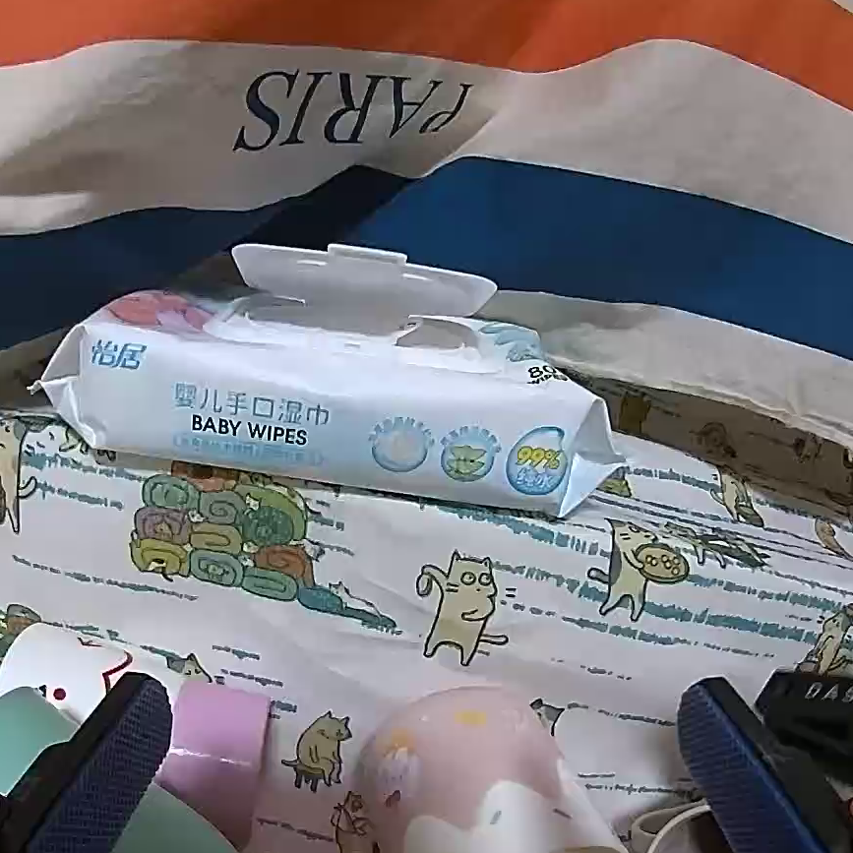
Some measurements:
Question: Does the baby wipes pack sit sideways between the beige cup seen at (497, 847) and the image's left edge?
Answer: Yes

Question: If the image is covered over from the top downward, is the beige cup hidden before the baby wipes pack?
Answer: No

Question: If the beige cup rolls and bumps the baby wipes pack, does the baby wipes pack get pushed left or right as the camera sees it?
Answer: Left

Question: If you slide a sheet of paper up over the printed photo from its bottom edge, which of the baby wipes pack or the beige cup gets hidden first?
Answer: The beige cup

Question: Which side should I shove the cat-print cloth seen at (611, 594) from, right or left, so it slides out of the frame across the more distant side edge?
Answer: Right

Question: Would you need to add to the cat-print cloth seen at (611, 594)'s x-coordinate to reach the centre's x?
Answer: No

